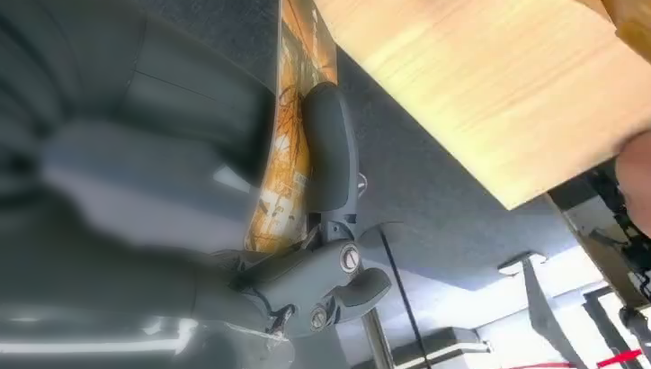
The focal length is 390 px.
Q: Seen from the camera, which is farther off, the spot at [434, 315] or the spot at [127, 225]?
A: spot at [434, 315]
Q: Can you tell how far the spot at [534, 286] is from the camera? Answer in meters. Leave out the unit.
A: 3.23
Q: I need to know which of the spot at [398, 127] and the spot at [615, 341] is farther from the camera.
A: spot at [615, 341]
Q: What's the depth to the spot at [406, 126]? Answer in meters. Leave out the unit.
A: 1.55
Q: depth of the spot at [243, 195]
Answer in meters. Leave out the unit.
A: 1.66
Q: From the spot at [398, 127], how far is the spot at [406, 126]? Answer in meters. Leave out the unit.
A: 0.04
